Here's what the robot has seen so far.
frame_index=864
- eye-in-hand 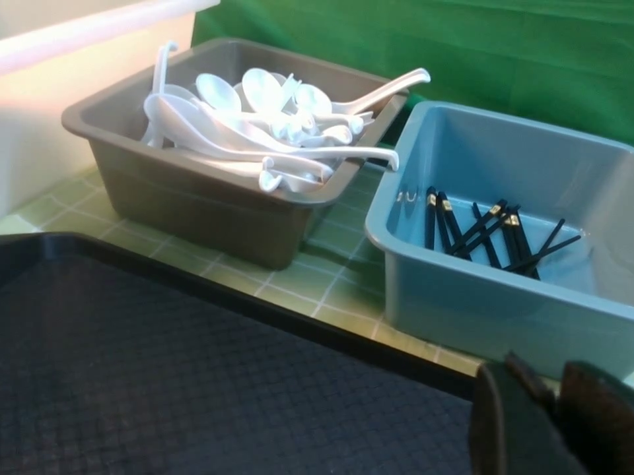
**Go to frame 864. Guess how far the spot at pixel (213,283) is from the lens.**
0.442 m

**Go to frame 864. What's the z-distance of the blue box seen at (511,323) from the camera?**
0.390 m

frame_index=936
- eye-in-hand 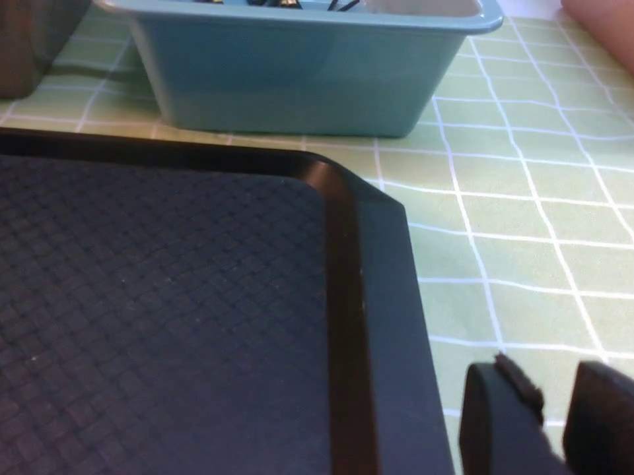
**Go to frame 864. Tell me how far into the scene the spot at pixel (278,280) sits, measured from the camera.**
0.479 m

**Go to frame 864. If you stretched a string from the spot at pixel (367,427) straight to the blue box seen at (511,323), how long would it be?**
0.116 m

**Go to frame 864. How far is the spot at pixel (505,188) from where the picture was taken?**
0.583 m

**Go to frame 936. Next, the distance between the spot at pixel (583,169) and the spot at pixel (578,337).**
0.146 m

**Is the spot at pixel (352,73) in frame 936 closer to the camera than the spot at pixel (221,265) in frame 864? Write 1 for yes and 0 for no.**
1

